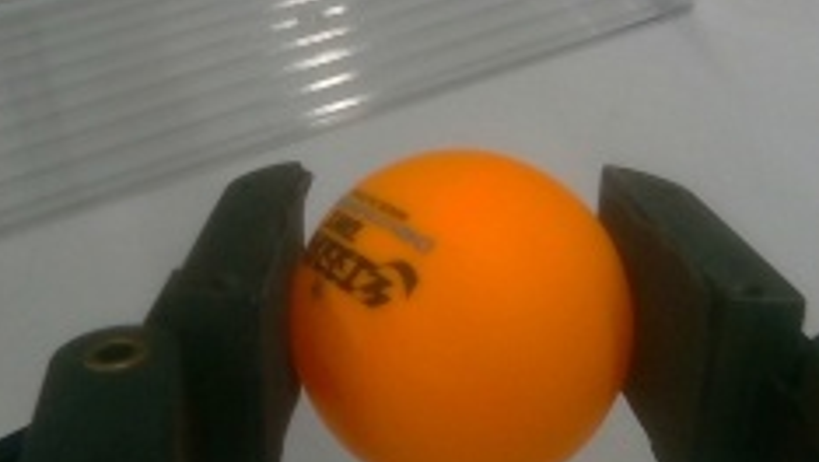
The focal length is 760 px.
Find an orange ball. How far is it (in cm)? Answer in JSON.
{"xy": [460, 309], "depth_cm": 6.3}
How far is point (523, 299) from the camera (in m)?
0.065
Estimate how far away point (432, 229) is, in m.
0.066
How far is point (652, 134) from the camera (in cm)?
22.6
